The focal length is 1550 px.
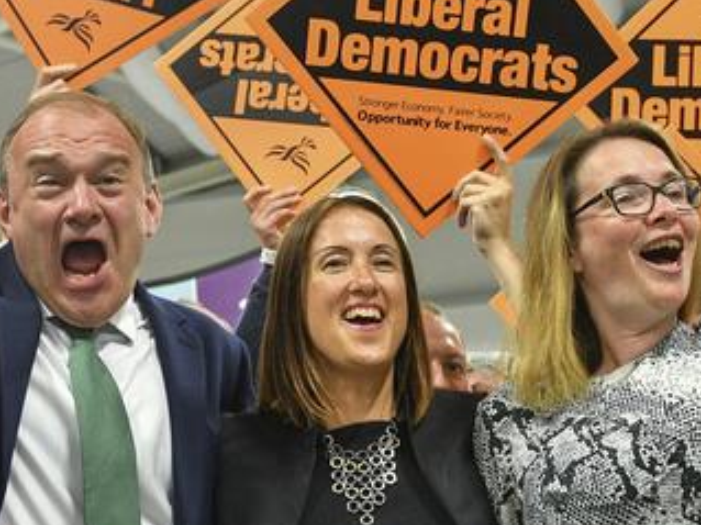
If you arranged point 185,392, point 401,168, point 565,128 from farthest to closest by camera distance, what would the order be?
point 565,128 > point 401,168 > point 185,392

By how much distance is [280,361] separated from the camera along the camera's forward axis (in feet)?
7.78

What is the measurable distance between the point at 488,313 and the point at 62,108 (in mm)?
12256

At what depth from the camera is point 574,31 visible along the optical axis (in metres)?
2.82

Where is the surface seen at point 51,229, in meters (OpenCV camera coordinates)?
(-0.44, -0.05, 2.26)

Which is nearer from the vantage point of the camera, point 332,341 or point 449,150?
point 332,341

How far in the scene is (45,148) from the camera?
2.27m

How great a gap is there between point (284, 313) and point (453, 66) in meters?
0.65

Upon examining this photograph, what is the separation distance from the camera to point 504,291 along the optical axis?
104 inches

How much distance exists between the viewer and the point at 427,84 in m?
2.78

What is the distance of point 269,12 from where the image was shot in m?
2.76

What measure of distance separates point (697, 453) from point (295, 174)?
1714 mm

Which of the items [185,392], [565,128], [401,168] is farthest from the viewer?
[565,128]

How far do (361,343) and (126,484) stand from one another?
1.44ft

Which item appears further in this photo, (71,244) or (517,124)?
(517,124)

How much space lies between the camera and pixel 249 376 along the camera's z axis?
251cm

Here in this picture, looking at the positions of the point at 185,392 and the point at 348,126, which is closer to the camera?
the point at 185,392

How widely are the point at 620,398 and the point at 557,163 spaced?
400mm

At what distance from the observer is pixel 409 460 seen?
2273 mm

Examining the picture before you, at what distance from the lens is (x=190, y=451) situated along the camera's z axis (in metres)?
2.20

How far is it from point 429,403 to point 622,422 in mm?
385

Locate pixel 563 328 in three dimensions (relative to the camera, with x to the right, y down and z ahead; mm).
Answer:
(302, 93, 2206)

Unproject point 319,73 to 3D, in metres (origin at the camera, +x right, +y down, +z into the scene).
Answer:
(-0.06, -0.34, 2.77)
